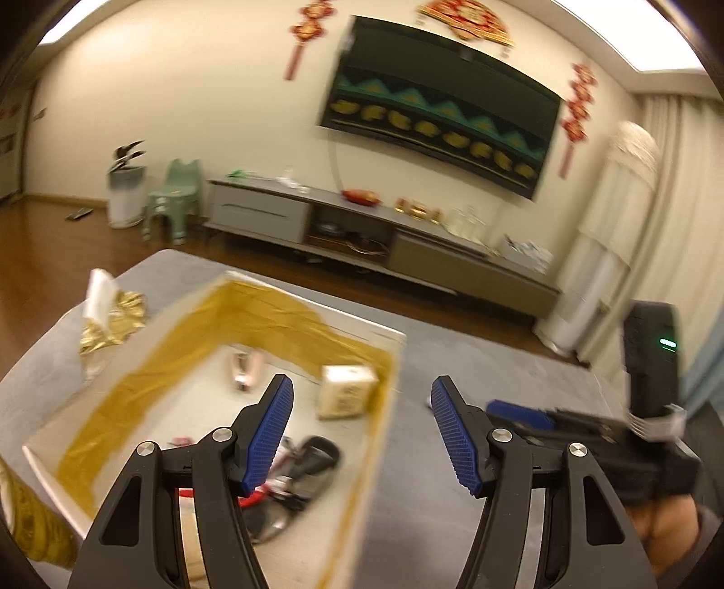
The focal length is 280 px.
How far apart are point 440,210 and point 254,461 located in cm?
180.3

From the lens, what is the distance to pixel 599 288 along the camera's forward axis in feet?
4.420

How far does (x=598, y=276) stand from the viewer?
131.4cm

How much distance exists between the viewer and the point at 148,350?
0.199 m

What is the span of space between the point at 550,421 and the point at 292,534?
0.236m

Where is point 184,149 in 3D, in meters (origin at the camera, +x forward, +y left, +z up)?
(1.467, 1.274, 1.134)

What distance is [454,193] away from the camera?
1.590m

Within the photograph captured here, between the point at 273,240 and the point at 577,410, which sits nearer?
the point at 577,410

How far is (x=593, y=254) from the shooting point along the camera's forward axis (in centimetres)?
130.6

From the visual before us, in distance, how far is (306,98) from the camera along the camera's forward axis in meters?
1.327

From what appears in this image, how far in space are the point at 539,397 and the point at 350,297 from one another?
1160mm

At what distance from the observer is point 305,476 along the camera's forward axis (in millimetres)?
219

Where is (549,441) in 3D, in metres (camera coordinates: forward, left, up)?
(0.103, -0.093, -0.067)

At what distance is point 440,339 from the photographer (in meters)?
0.529

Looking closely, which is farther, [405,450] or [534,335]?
[534,335]

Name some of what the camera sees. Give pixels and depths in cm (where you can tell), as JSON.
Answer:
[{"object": "cream carton", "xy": [345, 392], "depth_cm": 28.2}, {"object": "TV cabinet", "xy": [385, 239]}, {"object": "white box", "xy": [380, 434]}, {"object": "gold tissue pack", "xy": [111, 317]}, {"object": "stapler", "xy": [244, 369], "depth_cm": 31.0}]

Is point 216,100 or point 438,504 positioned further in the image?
point 216,100

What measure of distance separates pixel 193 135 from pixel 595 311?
3.084 m
